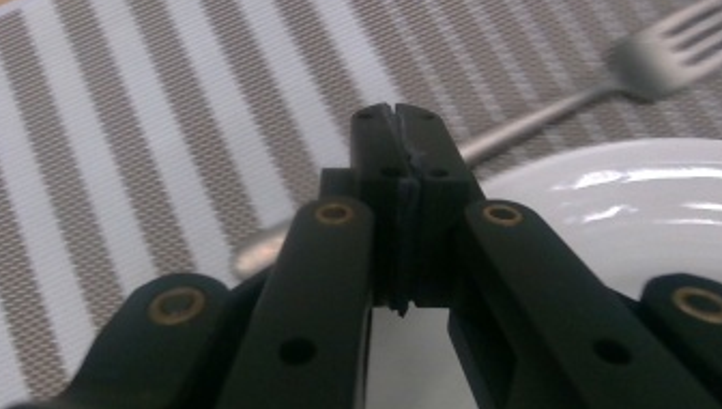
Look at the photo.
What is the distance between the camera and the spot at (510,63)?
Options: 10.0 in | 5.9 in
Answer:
5.9 in
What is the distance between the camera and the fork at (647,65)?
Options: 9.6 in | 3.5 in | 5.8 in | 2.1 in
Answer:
5.8 in
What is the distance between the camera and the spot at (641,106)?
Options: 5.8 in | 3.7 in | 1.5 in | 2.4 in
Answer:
5.8 in
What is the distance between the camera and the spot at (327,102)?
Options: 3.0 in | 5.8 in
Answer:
5.8 in
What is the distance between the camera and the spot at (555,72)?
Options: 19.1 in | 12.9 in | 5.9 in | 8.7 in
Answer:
5.9 in
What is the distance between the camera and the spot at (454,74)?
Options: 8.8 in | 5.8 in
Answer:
5.8 in
